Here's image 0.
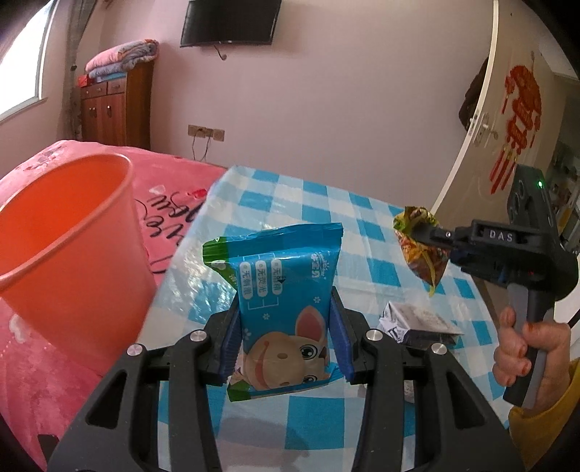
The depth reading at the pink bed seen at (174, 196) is 542 millimetres.
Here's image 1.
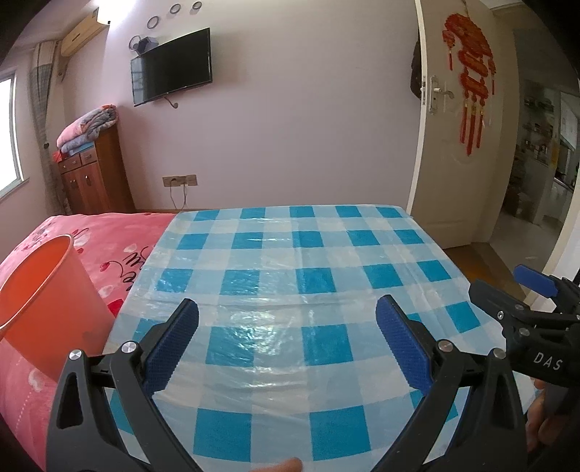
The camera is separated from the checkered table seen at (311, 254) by 387 millimetres.
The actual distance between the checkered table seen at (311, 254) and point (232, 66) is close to 1410 millimetres.
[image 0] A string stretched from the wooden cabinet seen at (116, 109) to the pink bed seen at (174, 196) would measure 1602 millimetres.
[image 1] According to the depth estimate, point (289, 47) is 1005 millimetres from the camera.
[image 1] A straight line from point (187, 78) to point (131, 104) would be 677 millimetres long.
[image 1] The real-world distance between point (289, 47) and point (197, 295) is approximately 1453 millimetres.
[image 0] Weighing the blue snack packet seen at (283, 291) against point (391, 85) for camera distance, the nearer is the blue snack packet seen at (283, 291).
